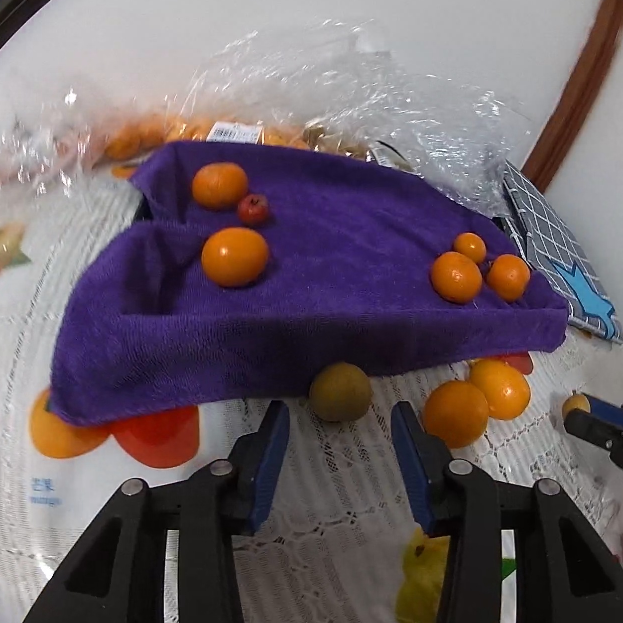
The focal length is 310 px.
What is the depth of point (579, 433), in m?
0.152
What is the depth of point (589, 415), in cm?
14.7
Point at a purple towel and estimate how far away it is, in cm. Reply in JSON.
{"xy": [149, 337], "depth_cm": 9.3}
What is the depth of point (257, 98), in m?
0.273
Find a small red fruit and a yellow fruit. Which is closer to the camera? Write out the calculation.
Small red fruit: at (251, 211), depth ≈ 18.6 cm
Yellow fruit: at (340, 393), depth ≈ 12.2 cm
Comparison: 12.2 < 18.6
Closer: yellow fruit
